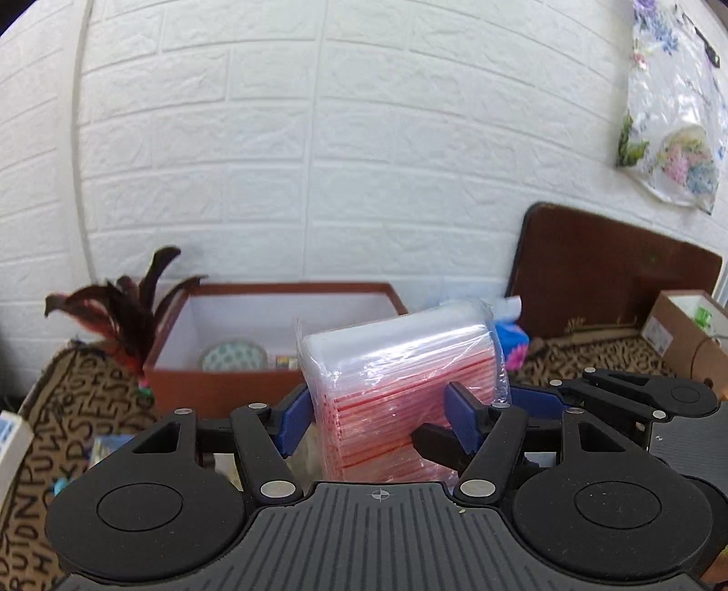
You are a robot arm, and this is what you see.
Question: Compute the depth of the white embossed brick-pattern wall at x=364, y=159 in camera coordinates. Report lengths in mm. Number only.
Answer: 385

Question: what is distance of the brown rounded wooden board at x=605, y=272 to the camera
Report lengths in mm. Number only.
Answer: 541

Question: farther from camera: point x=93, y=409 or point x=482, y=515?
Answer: point x=93, y=409

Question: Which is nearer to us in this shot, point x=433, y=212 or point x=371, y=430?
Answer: point x=371, y=430

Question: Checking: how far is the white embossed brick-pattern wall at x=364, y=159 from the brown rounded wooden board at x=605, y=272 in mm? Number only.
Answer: 490

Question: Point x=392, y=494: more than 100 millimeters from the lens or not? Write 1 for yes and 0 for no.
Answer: 0

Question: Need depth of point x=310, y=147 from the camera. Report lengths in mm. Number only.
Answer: 363

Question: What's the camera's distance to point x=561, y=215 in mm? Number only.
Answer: 464

